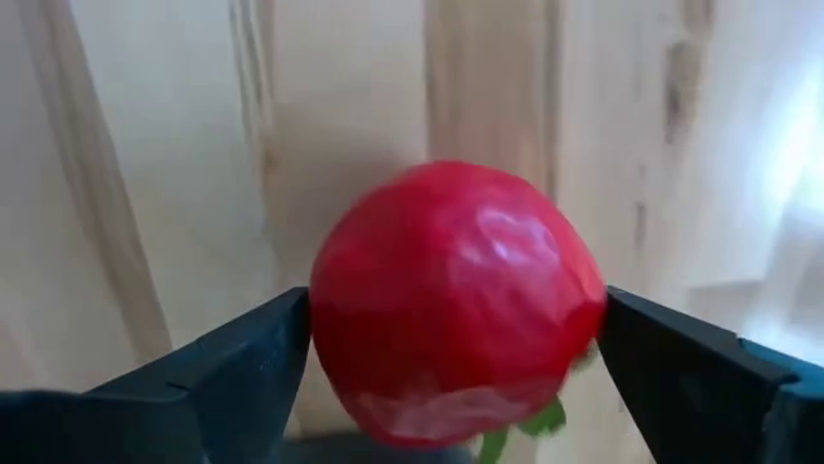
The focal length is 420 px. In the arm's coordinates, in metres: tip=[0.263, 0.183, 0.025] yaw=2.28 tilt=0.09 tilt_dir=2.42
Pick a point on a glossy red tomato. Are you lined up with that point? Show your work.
Glossy red tomato: pixel (458, 294)
Where the gripper would land: (459, 305)
Error right in the image ≈ -0.006 m
Error up in the image ≈ 0.017 m
Image right, in the arm's axes = (cos(yaw), sin(yaw)) = (cos(2.28), sin(2.28)) = (-0.651, 0.759)
Image up, in the arm's axes = (-sin(yaw), cos(yaw)) = (-0.759, -0.651)
Move = error right × image right + error up × image up = -0.006 × (-0.651, 0.759) + 0.017 × (-0.759, -0.651) = (-0.009, -0.016) m
New position = tip + move = (0.263, 0.183) + (-0.009, -0.016) = (0.254, 0.167) m
Length of the move = √((-0.009)² + (-0.016)²) = 0.018 m
Lined up (within 0.02 m)? 0.018 < 0.02, so yes
